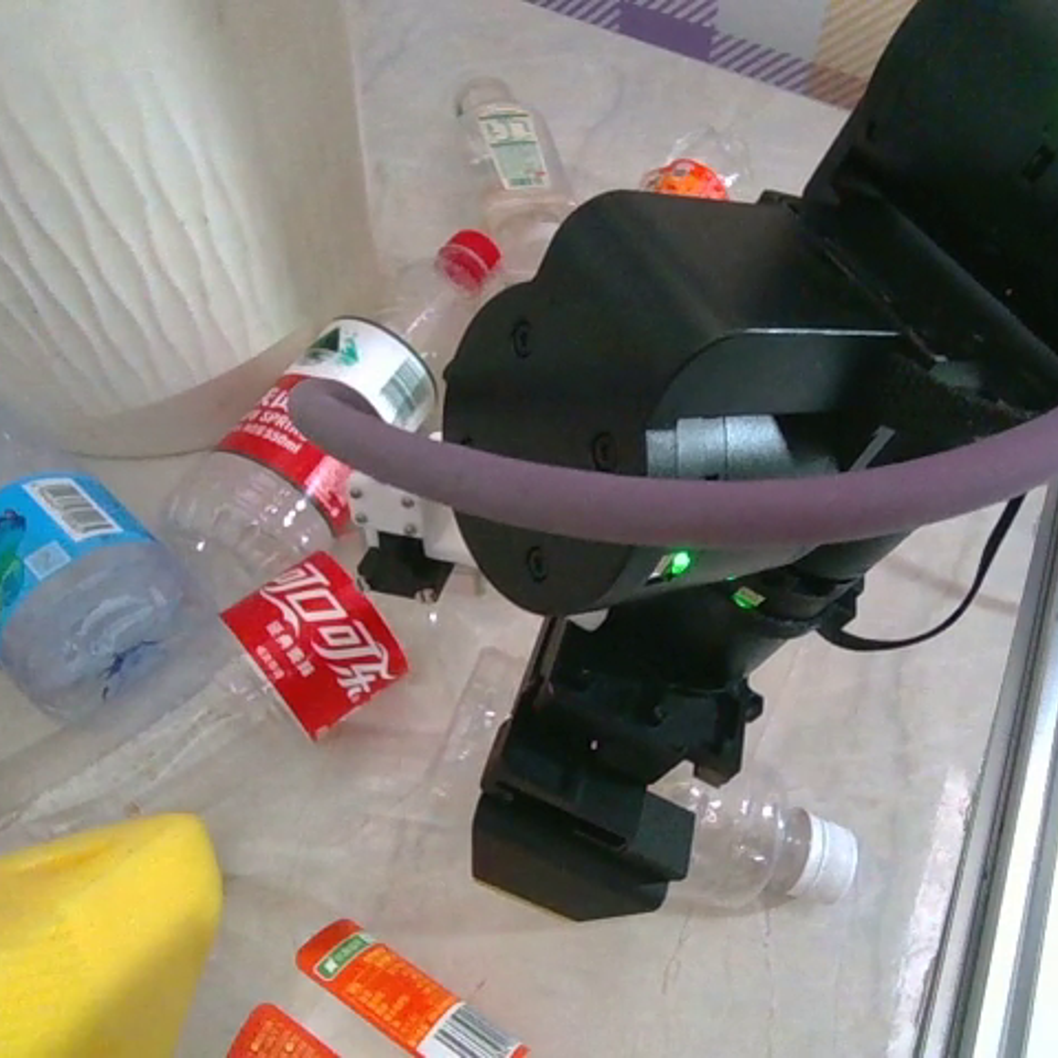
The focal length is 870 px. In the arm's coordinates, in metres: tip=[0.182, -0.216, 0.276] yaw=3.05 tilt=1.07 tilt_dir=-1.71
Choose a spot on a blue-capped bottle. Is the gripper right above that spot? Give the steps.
Blue-capped bottle: pixel (65, 585)
Spot straight below the gripper: (580, 1049)
Error right in the image ~ -0.193 m
Error up in the image ~ 0.138 m
Image right, in the arm's axes = (cos(yaw), sin(yaw)) = (cos(3.05), sin(3.05)) = (-0.996, 0.091)
Image up, in the arm's axes = (-sin(yaw), cos(yaw)) = (-0.091, -0.996)
Move = error right * image right + error up * image up = -0.193 * (-0.996, 0.091) + 0.138 * (-0.091, -0.996) = (0.180, -0.155) m
New position = tip + move = (0.182, -0.216) + (0.180, -0.155) = (0.362, -0.371) m
Length of the move = sqrt(0.180**2 + (-0.155)**2) = 0.238 m
Lined up (within 0.02 m)? 0.238 >= 0.02, so no
